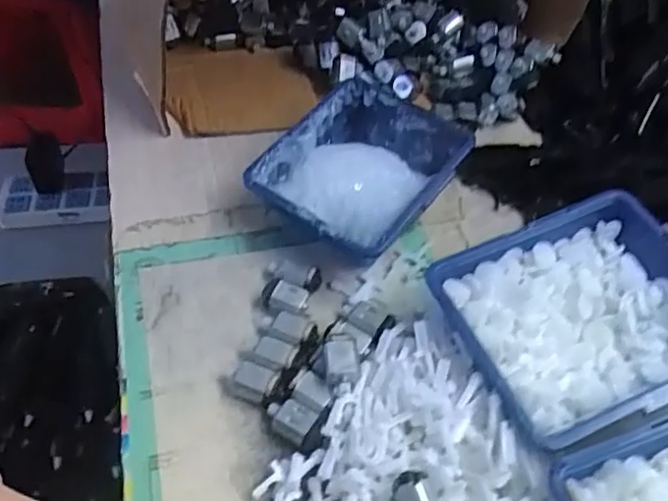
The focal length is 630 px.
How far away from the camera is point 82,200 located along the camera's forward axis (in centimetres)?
93.7

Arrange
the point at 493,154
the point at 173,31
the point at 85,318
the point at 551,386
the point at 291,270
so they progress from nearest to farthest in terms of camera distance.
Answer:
the point at 551,386
the point at 291,270
the point at 493,154
the point at 173,31
the point at 85,318

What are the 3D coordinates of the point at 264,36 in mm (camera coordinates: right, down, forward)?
(-64, -197, 583)

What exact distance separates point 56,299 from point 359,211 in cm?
44.8

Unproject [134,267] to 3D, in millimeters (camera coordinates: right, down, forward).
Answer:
(-130, 11, 412)

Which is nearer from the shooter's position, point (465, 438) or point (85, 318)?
point (465, 438)

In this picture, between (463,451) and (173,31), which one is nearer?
(463,451)

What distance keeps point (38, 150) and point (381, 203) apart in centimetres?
81.1

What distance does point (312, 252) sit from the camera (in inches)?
16.84

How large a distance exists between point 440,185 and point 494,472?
18.5cm

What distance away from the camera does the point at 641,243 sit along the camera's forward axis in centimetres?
37.8

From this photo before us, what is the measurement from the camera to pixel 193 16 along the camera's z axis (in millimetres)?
566

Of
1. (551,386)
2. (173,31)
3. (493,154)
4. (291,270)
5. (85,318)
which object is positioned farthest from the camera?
(85,318)

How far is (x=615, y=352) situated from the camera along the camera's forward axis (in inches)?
14.00

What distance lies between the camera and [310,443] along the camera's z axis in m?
0.328

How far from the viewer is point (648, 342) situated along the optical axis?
355 millimetres

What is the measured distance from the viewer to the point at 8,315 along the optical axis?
2.305ft

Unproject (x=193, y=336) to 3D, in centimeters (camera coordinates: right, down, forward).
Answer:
(-8.4, 5.1, 37.7)

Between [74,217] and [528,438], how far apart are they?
0.807 metres

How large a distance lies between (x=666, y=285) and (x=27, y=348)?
612 millimetres

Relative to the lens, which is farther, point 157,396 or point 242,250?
point 242,250

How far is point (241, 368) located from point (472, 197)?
0.226 metres

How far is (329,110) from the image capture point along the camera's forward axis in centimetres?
45.5
